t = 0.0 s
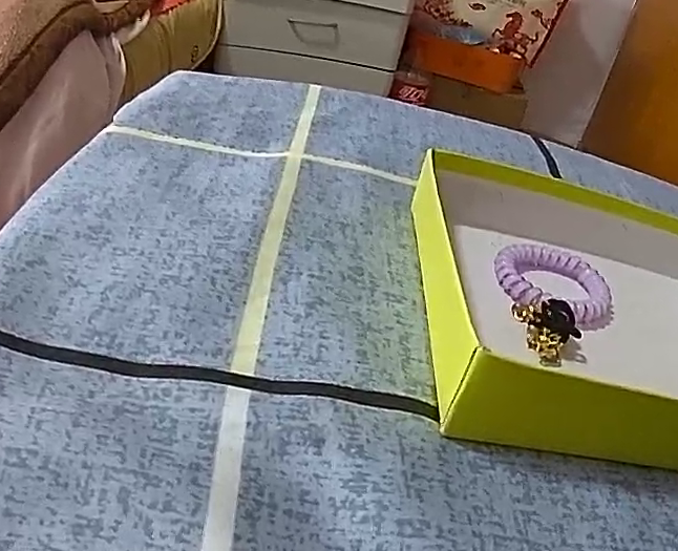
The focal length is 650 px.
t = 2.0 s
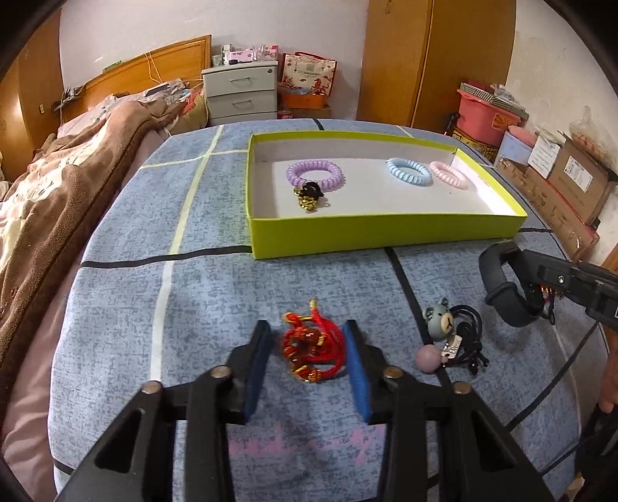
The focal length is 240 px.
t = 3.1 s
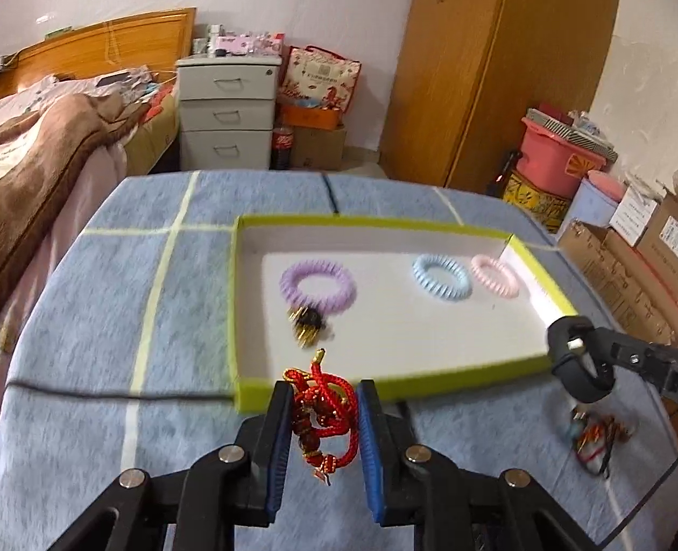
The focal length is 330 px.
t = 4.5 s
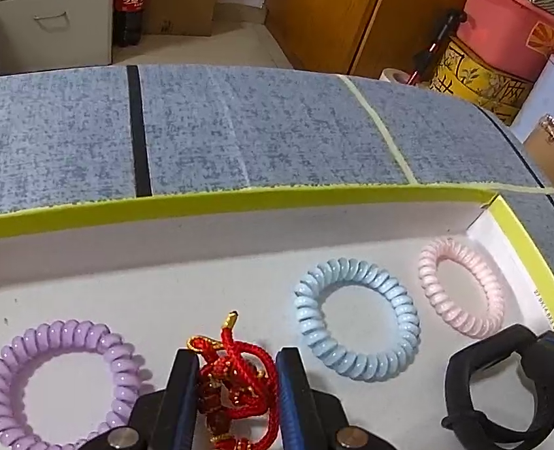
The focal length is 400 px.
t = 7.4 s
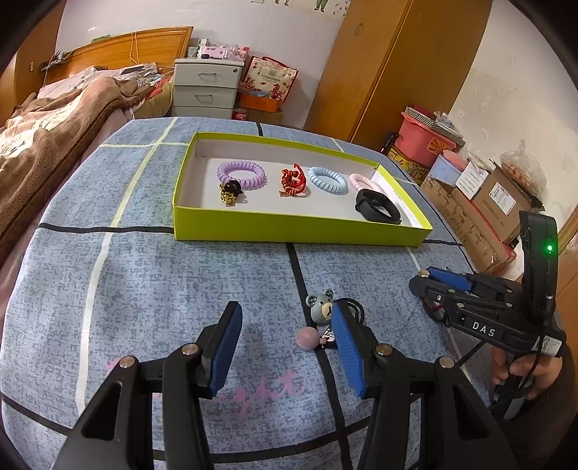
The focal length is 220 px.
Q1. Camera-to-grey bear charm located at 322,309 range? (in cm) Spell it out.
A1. fourteen centimetres

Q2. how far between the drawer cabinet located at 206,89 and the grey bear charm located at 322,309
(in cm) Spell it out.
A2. one hundred thirty-two centimetres

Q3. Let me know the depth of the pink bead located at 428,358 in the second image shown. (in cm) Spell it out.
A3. eleven centimetres

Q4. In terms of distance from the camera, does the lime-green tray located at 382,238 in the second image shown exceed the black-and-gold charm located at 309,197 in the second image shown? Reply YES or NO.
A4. NO

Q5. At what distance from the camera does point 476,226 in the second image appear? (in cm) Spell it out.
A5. sixteen centimetres

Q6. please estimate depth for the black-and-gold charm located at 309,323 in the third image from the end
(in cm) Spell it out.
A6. twenty centimetres

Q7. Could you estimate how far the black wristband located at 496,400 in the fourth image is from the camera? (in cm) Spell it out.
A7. fifteen centimetres

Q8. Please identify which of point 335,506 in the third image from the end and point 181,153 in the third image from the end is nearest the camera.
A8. point 335,506 in the third image from the end

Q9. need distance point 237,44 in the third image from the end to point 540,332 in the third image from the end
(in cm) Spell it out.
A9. one hundred fifty-five centimetres

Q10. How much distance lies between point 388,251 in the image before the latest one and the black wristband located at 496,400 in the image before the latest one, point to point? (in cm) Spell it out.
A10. nine centimetres

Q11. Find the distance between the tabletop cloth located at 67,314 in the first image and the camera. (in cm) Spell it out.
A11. twenty centimetres

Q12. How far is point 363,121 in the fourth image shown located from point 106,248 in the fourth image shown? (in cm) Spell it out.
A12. nineteen centimetres

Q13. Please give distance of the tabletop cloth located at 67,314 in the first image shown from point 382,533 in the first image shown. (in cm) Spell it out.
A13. twelve centimetres

